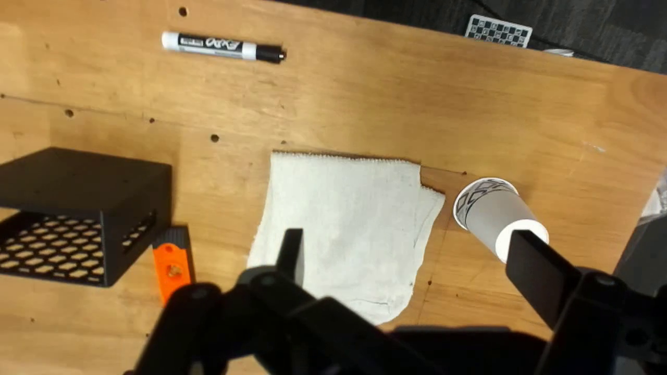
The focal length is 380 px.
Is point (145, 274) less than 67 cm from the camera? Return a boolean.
True
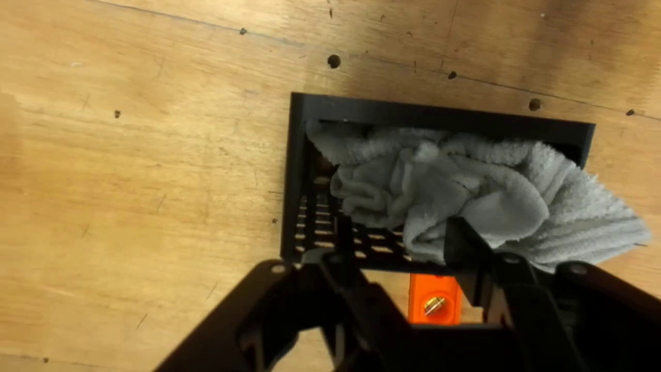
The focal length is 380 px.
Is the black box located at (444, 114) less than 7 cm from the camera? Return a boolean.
False
